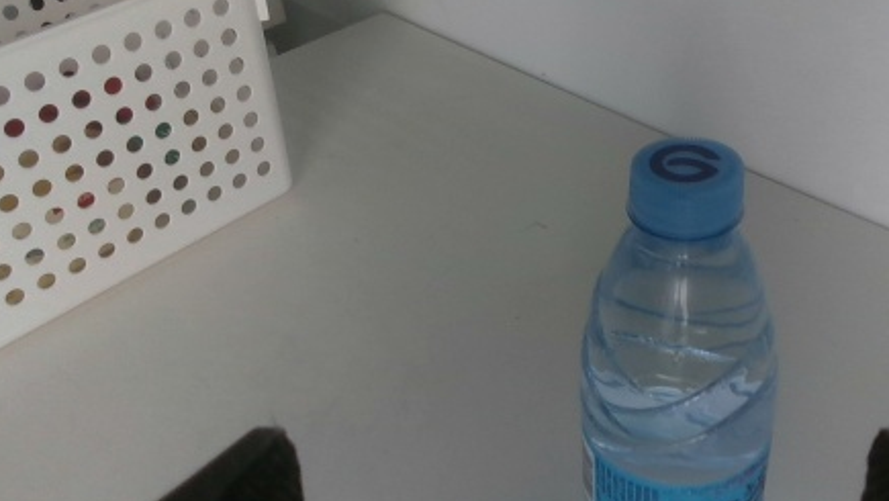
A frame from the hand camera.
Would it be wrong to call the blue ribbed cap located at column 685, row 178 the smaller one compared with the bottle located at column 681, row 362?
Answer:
No
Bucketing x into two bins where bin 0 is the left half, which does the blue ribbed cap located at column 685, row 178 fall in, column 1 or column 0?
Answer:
Column 1
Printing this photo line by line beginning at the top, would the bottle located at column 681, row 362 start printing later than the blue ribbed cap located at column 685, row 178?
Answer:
Yes
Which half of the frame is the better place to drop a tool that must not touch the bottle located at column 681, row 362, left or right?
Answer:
Left
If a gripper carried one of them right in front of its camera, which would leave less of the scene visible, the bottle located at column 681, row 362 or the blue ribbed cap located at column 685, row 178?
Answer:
The bottle
